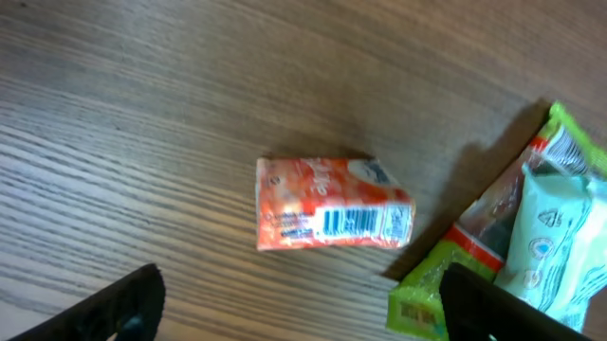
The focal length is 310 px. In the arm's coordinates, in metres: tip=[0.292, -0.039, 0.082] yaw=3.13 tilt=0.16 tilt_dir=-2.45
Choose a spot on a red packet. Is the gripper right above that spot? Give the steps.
Red packet: pixel (334, 203)
Spot straight below the gripper: (290, 219)
Gap right in the image ≈ 0.019 m
Gap up in the image ≈ 0.007 m
Image right, in the arm's axes = (cos(yaw), sin(yaw)) = (cos(3.13), sin(3.13)) = (-1.000, 0.012)
Image up, in the arm's axes = (-sin(yaw), cos(yaw)) = (-0.012, -1.000)
Move = gap right × image right + gap up × image up = 0.019 × (-1.000, 0.012) + 0.007 × (-0.012, -1.000) = (-0.019, -0.007) m
Goal = tip + move = (0.292, -0.039) + (-0.019, -0.007) = (0.273, -0.046) m
Length of the move = √((-0.019)² + (-0.007)²) = 0.02025 m
Lined up (within 0.02 m)? 0.02025 ≥ 0.02, so no
